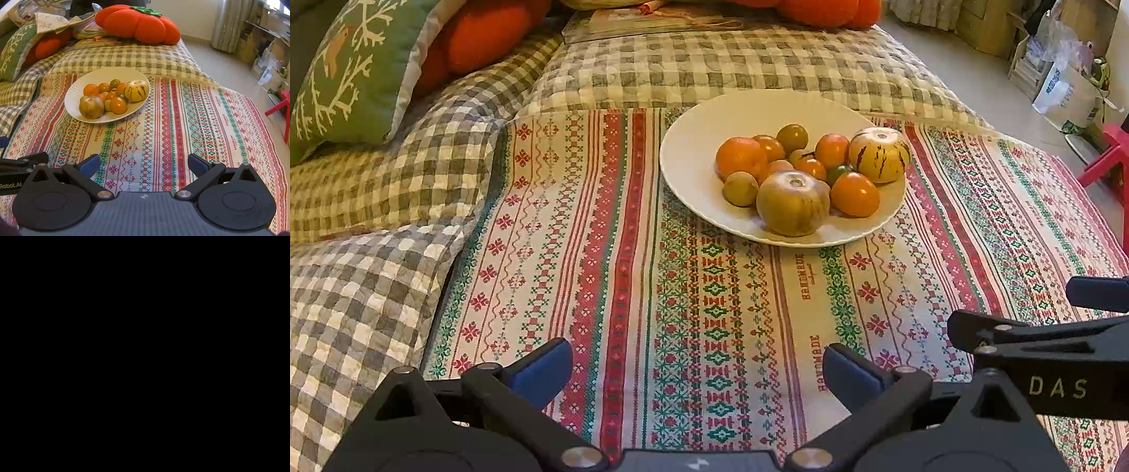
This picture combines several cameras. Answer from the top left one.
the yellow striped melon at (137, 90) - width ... 4.7 centimeters.
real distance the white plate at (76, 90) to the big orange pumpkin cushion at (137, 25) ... 30.1 centimeters.
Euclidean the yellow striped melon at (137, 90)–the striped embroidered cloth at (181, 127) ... 12.6 centimeters.
